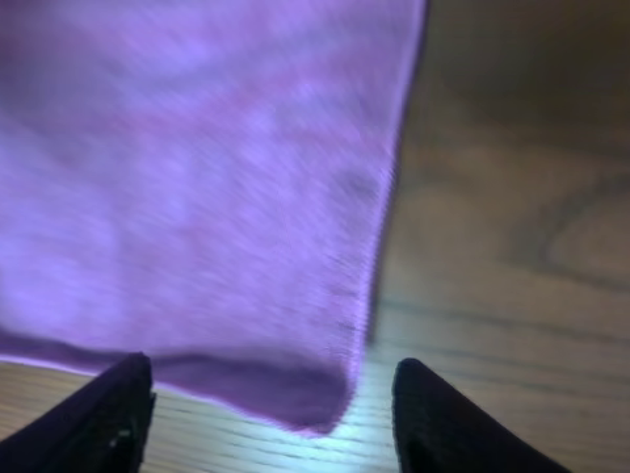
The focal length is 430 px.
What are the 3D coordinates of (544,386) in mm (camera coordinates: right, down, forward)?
(100, 66, 197)

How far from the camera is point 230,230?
0.700ft

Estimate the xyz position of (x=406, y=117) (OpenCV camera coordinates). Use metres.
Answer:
(0.039, -0.052, 0.190)

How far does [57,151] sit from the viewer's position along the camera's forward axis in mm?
229

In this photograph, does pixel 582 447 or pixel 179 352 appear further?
pixel 179 352

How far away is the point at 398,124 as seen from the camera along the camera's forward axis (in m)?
0.191

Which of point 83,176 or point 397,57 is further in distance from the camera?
point 83,176

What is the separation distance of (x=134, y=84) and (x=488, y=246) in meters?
0.190

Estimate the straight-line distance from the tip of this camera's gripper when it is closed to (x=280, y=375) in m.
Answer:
0.125

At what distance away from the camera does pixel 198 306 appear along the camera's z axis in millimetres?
223

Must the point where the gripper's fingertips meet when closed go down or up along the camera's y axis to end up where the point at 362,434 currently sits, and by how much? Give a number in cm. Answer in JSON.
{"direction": "down", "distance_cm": 6.5}

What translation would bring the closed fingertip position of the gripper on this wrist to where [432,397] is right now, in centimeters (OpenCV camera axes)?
(3.0, -0.6, -1.8)

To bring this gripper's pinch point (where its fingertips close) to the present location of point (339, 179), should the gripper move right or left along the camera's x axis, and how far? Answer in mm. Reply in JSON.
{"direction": "right", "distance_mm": 21}

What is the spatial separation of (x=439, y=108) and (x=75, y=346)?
0.238 m

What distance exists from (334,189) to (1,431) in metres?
0.285

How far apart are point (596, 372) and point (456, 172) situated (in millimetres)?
103

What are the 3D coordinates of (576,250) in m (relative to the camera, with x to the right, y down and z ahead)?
(0.107, 0.006, 0.186)

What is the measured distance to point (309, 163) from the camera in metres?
0.202

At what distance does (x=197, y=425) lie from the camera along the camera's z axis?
0.780 feet

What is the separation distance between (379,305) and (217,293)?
0.083 metres

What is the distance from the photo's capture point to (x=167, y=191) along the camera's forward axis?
218 mm

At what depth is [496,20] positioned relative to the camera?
0.178 meters

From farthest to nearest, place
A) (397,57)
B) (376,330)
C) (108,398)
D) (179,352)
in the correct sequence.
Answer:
(179,352) → (376,330) → (397,57) → (108,398)

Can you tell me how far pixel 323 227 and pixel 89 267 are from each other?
0.140m

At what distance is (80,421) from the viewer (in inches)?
2.35

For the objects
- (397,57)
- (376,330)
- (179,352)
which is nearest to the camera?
(397,57)
